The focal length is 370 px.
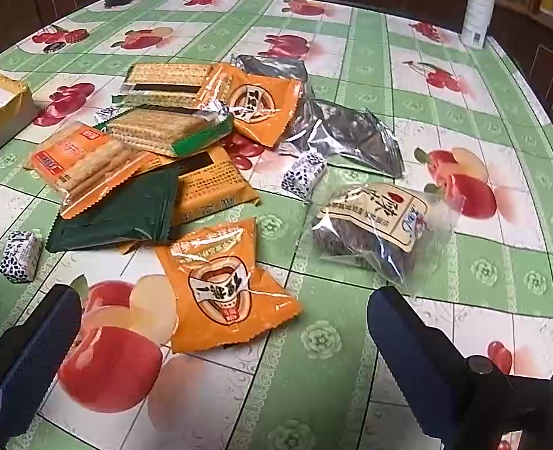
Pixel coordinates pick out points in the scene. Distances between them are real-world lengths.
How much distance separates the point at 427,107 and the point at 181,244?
294mm

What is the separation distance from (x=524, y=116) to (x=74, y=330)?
1.588 feet

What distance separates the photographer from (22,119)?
0.960ft

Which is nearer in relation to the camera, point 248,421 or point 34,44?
point 248,421

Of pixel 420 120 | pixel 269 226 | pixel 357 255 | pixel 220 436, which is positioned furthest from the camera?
pixel 420 120

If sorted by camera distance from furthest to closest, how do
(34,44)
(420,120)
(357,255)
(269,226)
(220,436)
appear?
(34,44)
(420,120)
(269,226)
(357,255)
(220,436)

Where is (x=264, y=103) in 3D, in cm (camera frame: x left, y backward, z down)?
(0.9, -29.5, -10.1)

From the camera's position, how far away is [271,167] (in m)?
0.277

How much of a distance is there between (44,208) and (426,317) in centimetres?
27.2

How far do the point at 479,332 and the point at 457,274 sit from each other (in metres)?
0.043

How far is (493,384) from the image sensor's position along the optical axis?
6.7cm

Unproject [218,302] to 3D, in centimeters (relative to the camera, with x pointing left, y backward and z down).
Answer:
(2.9, -18.1, 3.9)

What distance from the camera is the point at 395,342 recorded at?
9.8 centimetres

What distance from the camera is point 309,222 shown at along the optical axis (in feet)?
0.801

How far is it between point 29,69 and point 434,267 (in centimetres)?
53.0

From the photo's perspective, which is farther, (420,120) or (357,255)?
(420,120)

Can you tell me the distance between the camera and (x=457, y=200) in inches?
10.44

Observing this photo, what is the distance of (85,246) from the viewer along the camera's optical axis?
0.217 metres

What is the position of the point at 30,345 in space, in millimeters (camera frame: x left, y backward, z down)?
(58, -71, 31)

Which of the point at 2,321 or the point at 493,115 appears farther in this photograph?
the point at 493,115

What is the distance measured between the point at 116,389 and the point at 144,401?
0.017 meters

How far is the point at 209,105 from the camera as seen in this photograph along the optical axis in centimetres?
27.6

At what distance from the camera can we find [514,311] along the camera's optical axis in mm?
203
